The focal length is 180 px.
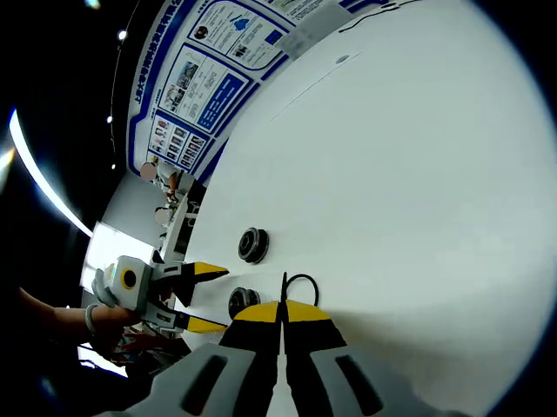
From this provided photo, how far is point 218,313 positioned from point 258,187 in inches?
8.59

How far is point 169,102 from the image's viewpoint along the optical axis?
1.925 meters

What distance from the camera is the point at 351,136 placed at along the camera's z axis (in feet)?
0.588

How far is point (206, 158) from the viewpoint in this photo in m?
2.982

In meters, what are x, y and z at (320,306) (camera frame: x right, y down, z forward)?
(0.030, 0.071, 0.128)

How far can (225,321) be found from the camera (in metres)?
0.222

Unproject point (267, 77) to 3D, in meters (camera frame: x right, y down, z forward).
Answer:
(-0.169, -1.610, 1.723)

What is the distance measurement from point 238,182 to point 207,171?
10.615ft

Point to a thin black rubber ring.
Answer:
(284, 283)

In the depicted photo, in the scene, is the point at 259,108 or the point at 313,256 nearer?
the point at 313,256

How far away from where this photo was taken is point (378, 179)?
134 mm

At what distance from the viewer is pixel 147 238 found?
3.289 m

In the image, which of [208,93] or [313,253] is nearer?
[313,253]

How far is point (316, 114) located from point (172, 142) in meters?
3.248

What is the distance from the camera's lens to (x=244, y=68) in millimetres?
1595

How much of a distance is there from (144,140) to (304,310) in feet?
12.572

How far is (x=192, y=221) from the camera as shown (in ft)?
6.675

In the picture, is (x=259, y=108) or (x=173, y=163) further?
(x=173, y=163)
